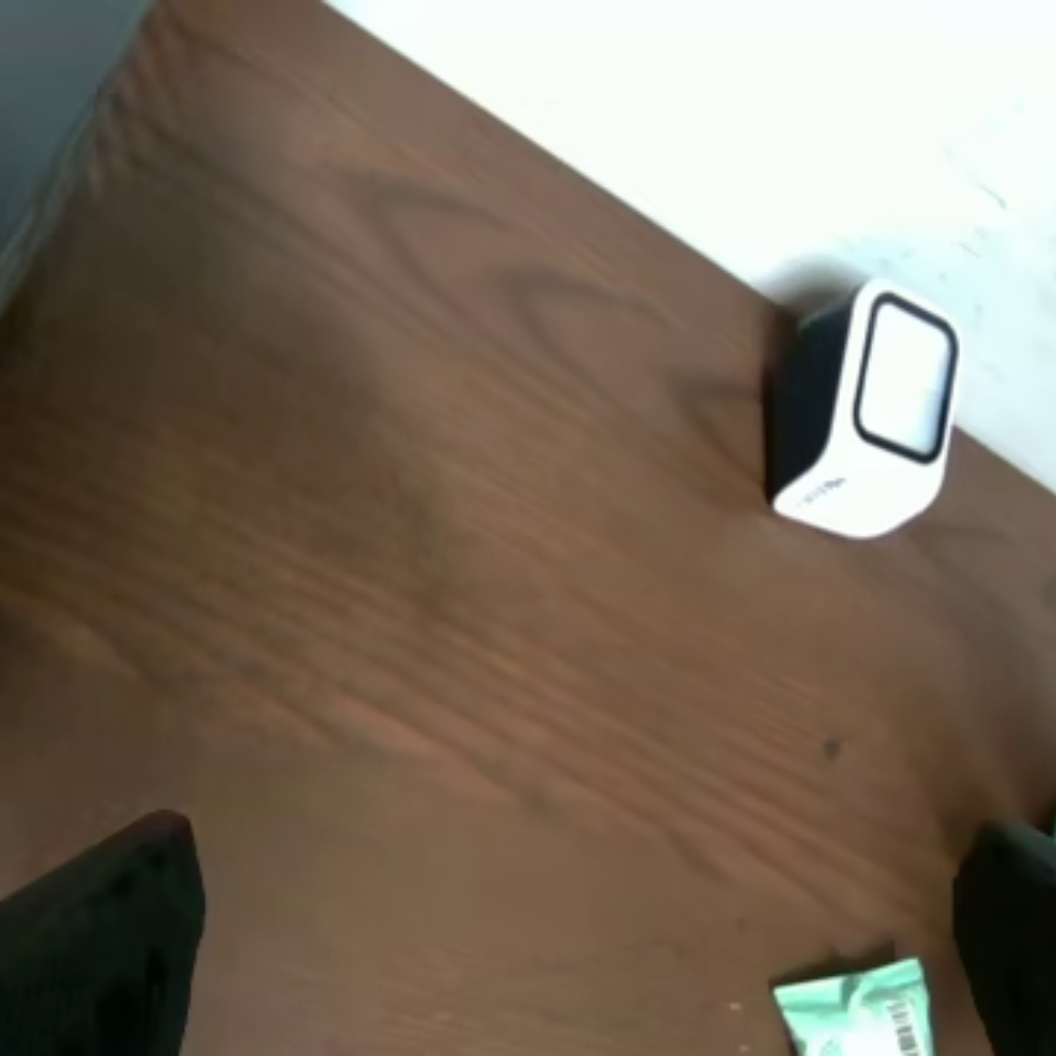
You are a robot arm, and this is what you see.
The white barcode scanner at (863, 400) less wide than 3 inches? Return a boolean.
false

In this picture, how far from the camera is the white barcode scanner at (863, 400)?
50.9 centimeters

